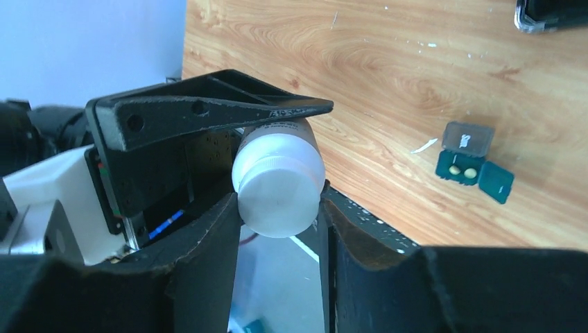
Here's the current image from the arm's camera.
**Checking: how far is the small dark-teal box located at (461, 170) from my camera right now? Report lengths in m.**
0.305 meters.

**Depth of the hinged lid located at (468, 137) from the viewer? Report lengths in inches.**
10.9 inches.

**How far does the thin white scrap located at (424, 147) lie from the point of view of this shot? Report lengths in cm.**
33.1 centimeters.

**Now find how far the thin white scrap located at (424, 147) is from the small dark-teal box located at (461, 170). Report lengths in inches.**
1.8 inches.

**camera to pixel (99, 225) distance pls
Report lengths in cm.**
14.9 centimeters.

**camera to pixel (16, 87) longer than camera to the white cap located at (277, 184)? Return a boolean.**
True

